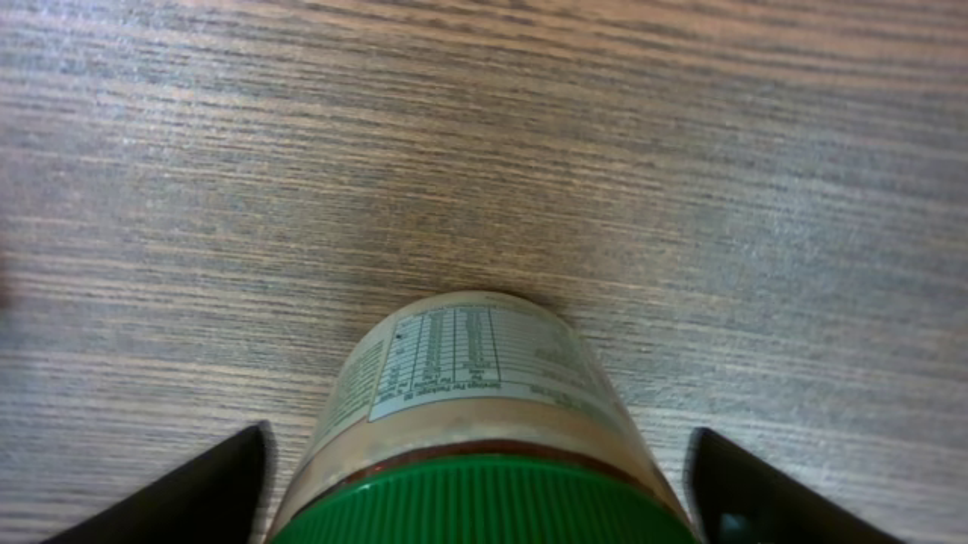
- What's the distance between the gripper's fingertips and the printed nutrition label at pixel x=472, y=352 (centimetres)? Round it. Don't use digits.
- two centimetres
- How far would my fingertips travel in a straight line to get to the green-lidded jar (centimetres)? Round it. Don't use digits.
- three centimetres
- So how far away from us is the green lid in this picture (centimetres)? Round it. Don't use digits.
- six centimetres
